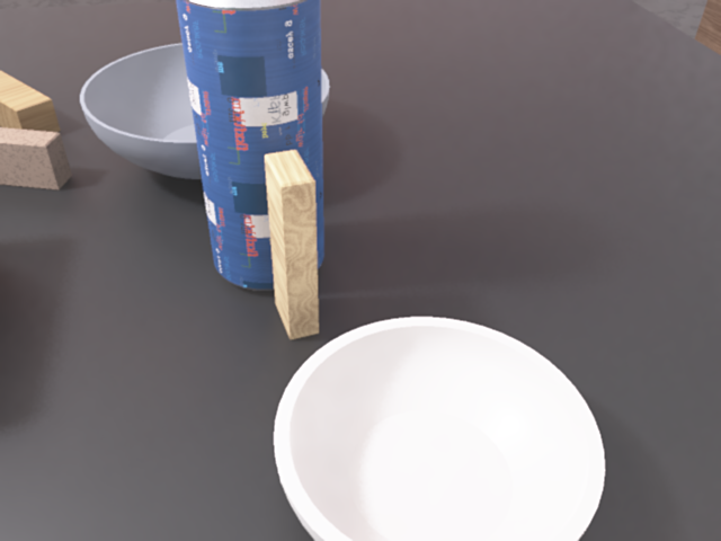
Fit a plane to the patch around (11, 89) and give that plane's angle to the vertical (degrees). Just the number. 90
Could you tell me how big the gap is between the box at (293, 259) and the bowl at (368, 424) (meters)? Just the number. 0.031
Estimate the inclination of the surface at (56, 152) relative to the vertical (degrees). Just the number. 0
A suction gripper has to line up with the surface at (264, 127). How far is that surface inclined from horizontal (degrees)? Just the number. 90
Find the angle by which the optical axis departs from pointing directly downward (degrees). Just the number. 51
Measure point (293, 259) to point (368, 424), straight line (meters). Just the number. 0.069
